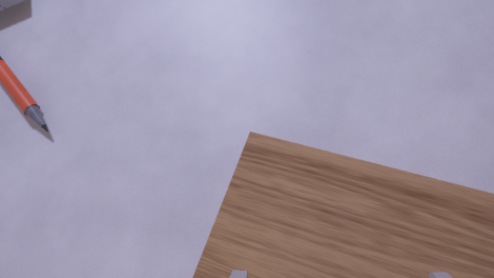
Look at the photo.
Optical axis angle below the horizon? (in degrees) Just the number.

62

